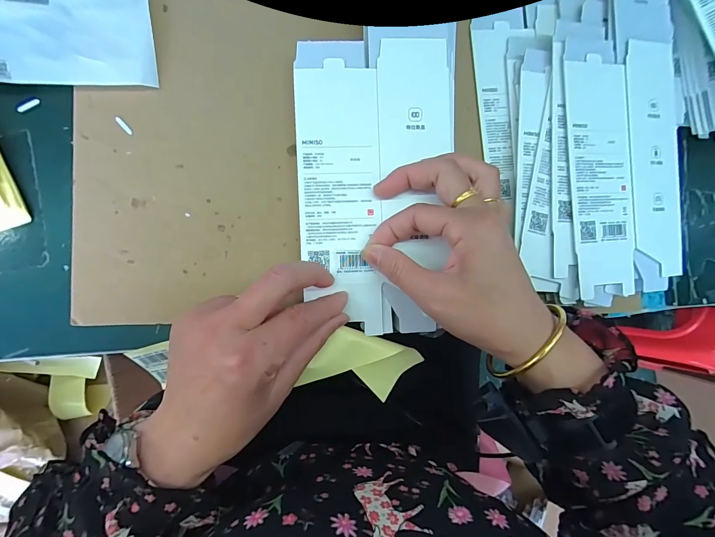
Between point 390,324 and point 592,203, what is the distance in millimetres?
208

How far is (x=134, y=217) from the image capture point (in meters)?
0.261

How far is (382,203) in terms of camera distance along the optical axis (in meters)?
0.267

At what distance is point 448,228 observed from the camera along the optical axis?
8.62 inches

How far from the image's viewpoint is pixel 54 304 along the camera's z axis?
251mm

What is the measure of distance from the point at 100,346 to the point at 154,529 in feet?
0.429

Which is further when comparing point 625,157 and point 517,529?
point 625,157

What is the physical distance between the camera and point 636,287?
0.314m

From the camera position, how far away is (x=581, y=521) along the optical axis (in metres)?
0.261

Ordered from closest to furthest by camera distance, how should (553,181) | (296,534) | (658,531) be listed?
(296,534), (658,531), (553,181)

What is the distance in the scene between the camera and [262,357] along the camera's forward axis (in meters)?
0.190

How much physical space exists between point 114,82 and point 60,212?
0.335 feet

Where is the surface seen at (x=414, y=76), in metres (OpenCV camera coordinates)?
(0.044, -0.149, 0.267)

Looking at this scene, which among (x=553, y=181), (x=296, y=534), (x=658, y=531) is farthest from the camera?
(x=553, y=181)

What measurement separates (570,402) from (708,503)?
0.380 feet

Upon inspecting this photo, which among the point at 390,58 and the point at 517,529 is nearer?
the point at 517,529

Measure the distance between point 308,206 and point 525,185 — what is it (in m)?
0.192

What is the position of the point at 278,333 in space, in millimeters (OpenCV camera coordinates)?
(-46, 38, 202)

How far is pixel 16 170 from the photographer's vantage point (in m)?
0.248

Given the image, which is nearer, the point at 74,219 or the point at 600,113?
the point at 74,219

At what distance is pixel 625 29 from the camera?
31.3 cm

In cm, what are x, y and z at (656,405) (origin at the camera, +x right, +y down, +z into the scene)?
(19.5, 8.9, 22.5)

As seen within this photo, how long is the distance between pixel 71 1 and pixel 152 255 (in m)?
0.189
